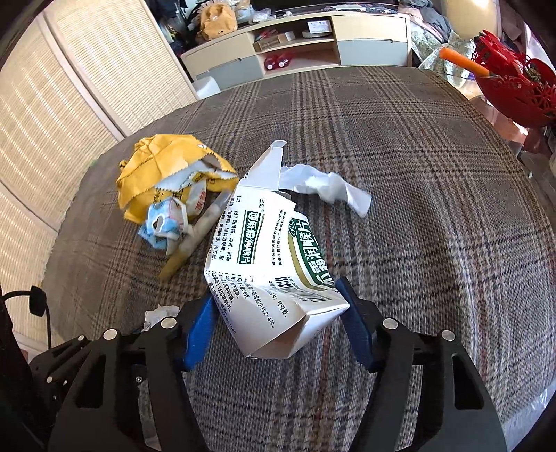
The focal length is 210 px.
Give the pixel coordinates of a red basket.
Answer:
(514, 87)

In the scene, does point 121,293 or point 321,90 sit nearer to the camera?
point 121,293

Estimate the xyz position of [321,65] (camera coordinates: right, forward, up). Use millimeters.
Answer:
(283, 1051, 1045)

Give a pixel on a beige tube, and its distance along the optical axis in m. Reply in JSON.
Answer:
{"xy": [187, 248], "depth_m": 0.174}

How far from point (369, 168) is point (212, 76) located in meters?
1.467

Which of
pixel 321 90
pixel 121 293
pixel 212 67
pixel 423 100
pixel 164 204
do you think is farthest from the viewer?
pixel 212 67

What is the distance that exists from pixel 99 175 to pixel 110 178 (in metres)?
0.118

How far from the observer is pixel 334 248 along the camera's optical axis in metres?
0.147

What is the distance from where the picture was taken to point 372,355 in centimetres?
6.0

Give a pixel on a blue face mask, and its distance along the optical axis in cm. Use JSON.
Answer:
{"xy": [161, 224], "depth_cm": 14.6}

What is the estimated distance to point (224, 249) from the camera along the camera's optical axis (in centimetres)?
10.5

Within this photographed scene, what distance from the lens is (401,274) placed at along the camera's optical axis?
122 millimetres

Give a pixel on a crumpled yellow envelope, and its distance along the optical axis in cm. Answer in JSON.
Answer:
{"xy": [163, 170], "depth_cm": 14.4}

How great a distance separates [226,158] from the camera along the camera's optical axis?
0.234 meters

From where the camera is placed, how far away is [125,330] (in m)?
0.157

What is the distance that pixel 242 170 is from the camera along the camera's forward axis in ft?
0.697

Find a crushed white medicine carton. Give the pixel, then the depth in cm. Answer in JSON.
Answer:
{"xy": [267, 267], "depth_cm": 10.6}

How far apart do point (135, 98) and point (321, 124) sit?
81.8cm

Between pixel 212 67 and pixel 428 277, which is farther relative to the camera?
pixel 212 67

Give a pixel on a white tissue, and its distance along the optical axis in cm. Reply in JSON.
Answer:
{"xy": [326, 187], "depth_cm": 15.5}

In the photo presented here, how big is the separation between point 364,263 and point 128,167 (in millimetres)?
202

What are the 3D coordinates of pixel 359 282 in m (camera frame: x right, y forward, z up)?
(0.054, 0.130, -0.035)

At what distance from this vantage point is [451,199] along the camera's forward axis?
5.29 inches
